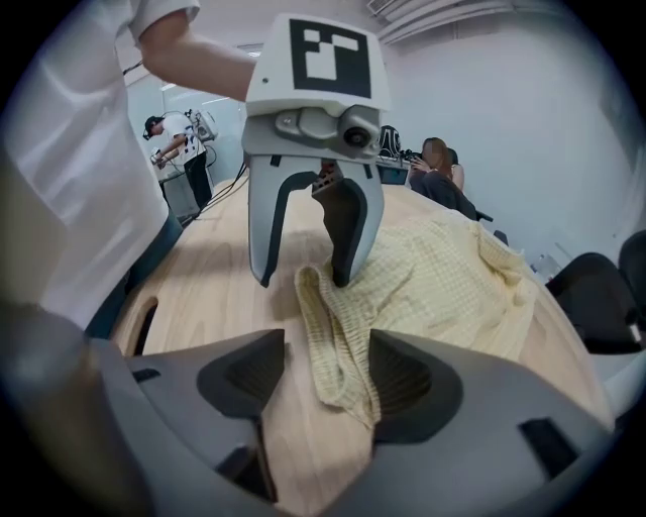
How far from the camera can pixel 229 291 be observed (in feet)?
0.47

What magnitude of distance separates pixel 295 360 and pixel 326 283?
69mm

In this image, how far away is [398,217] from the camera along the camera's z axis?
30.1 centimetres

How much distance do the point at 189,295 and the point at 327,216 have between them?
176mm

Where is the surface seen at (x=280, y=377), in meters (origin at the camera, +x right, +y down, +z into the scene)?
(-0.030, 0.084, 0.088)

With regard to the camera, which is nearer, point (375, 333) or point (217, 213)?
point (375, 333)

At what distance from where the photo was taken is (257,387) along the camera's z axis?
61 millimetres

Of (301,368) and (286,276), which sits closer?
(301,368)

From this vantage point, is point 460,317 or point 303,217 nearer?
point 460,317

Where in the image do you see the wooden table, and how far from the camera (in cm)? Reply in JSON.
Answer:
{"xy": [212, 273], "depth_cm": 16.2}

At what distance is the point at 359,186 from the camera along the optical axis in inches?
4.51

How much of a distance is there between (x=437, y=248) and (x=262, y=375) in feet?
0.68

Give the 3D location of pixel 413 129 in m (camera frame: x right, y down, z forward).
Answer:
(1.210, -1.713, 1.522)

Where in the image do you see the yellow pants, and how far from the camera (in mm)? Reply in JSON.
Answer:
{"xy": [444, 277], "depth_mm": 137}

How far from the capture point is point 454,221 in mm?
219

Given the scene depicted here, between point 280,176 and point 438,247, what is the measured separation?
188 millimetres

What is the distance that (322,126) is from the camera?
80mm

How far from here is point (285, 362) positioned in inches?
3.92

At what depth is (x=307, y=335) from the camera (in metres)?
0.12
